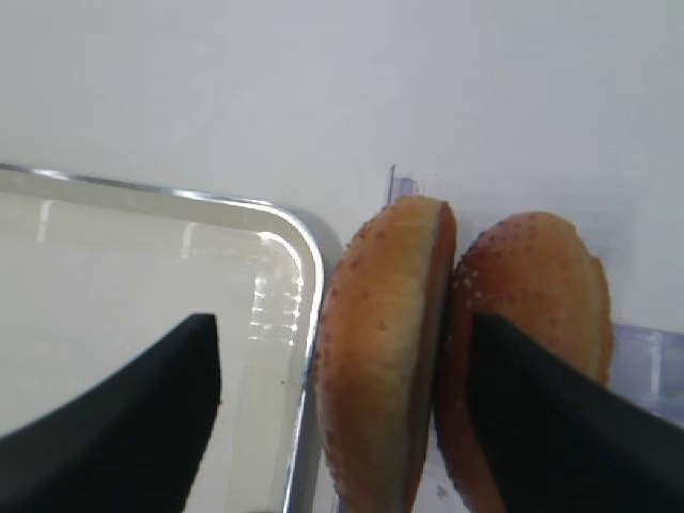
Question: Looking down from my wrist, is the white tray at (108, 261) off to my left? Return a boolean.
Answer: True

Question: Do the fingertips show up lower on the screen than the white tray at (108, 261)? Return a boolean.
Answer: True.

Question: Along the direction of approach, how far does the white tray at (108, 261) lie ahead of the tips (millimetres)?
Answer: Approximately 108 mm.

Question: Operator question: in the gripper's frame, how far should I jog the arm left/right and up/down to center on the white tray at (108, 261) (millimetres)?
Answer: 103 mm to the left, 26 mm down.

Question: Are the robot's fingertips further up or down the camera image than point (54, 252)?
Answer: Down.

